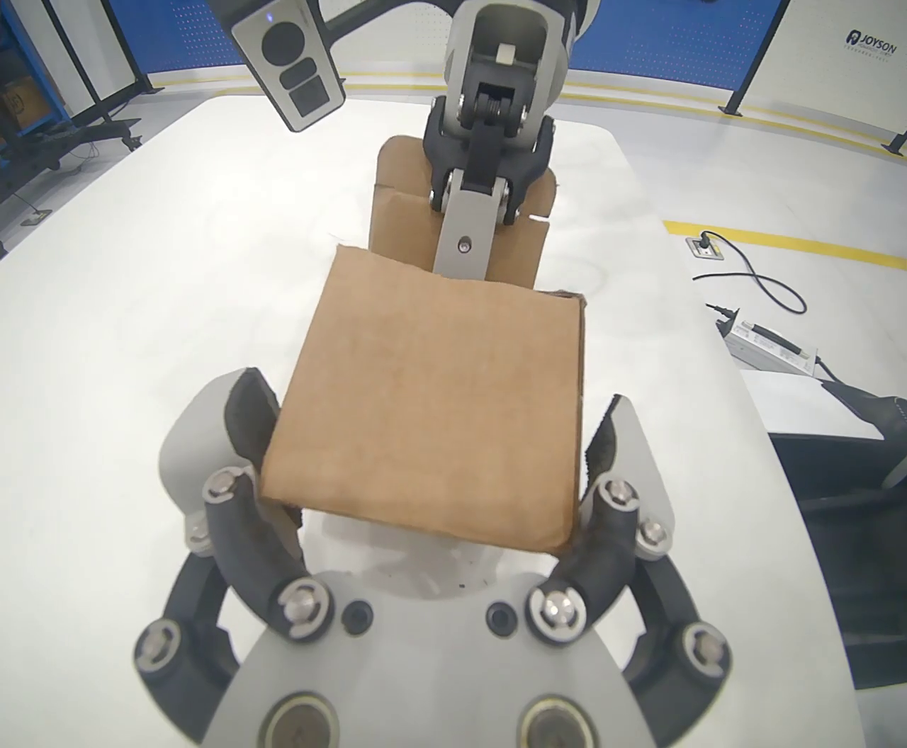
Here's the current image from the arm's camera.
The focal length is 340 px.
### width check, the cardboard seen at [433, 409] vs 4 cm: is it wider
Reply YES or NO.
YES

### Tell me the distance from the viewpoint to the cardboard seen at [433, 409]. I need it in centimeters. Just the number.
10.0

